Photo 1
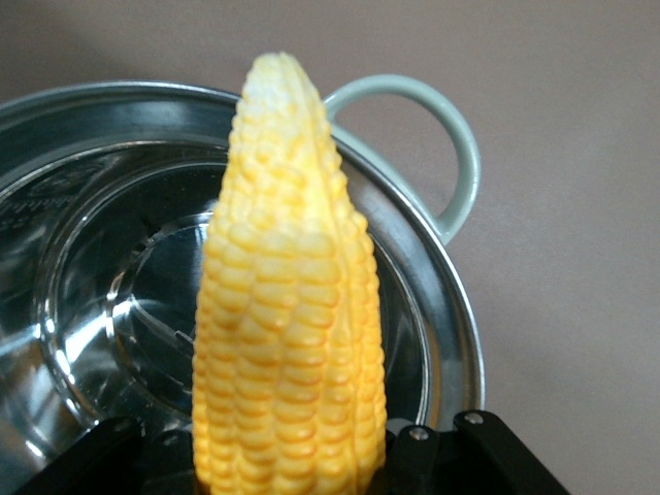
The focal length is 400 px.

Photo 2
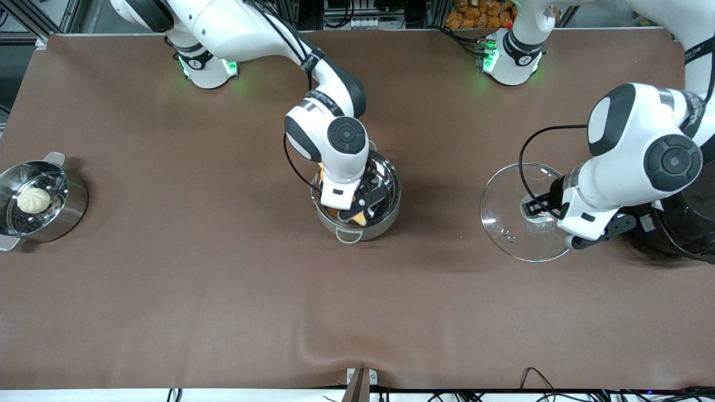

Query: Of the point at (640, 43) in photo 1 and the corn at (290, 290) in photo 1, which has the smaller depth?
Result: The corn at (290, 290) in photo 1
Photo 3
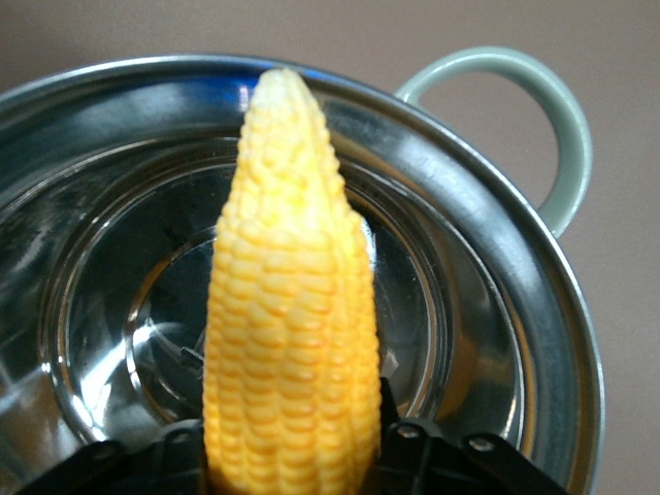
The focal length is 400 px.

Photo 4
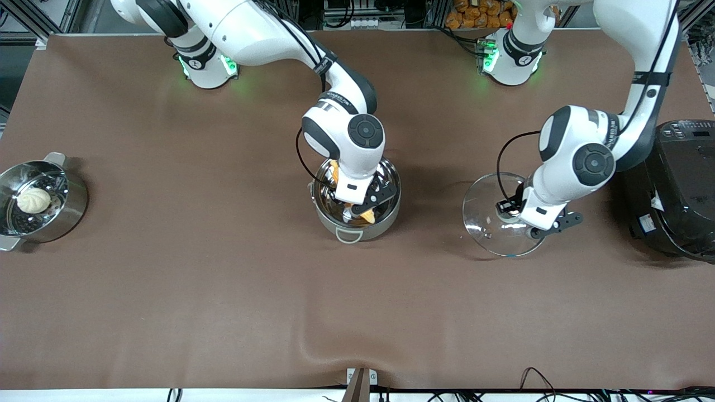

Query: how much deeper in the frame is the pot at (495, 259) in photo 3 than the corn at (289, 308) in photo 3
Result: 2.4 centimeters
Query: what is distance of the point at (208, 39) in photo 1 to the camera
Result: 24.5 centimeters
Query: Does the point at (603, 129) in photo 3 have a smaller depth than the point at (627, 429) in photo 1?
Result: Yes
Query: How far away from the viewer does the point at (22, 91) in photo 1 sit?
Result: 24.6 centimeters
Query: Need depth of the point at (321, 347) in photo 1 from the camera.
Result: 10.0 centimeters
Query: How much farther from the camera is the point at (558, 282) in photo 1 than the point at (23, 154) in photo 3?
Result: 17.6 centimeters
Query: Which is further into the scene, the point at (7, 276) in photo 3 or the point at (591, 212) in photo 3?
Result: The point at (591, 212) in photo 3
